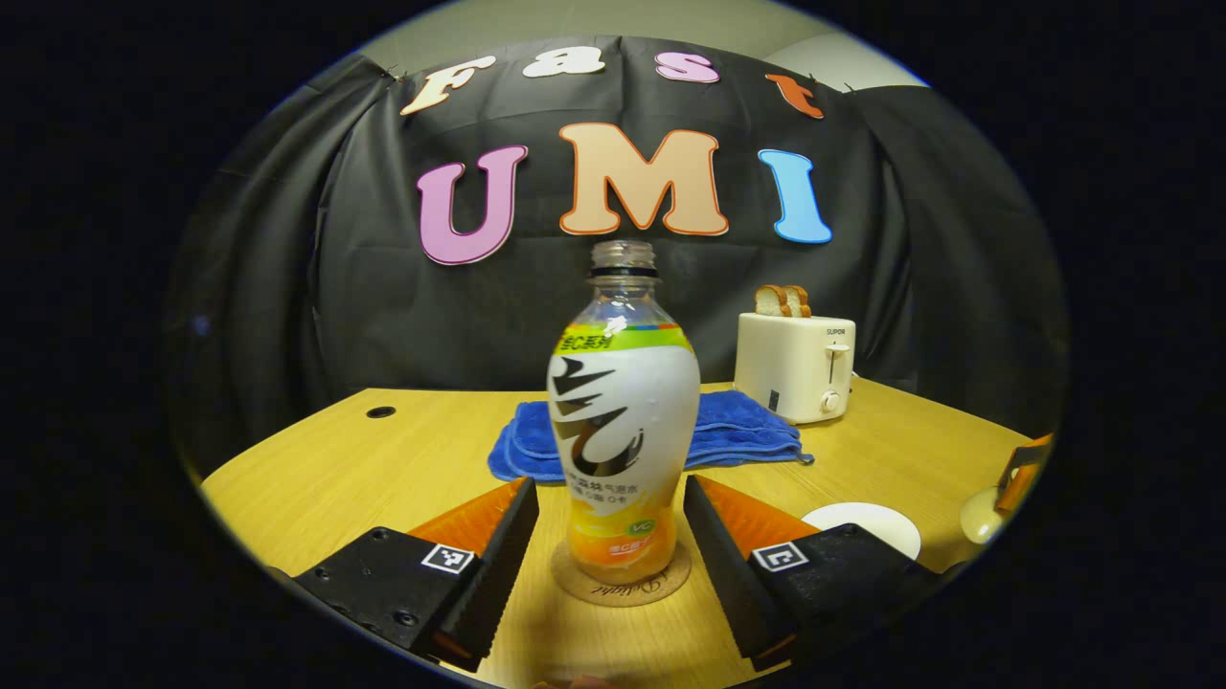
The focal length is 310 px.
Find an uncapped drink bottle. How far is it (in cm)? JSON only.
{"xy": [624, 402], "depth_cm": 9.7}
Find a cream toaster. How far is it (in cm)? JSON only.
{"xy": [794, 366], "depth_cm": 33.6}
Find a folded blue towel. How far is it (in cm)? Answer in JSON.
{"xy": [739, 432], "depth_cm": 29.2}
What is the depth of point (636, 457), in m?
0.102
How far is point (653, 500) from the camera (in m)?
0.112
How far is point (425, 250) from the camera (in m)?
0.529
